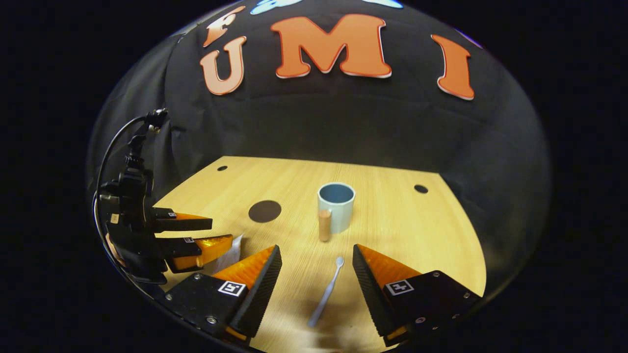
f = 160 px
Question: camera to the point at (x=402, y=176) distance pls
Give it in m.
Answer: approx. 0.493 meters

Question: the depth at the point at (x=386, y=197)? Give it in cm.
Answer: approx. 39.2 centimeters

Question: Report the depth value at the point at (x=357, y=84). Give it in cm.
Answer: approx. 39.9 centimeters

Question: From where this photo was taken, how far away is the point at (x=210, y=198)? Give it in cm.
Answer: approx. 40.3 centimeters

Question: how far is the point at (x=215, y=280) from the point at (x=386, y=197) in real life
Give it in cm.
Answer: approx. 41.6 centimeters

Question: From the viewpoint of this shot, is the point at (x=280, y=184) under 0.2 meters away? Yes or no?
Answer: no

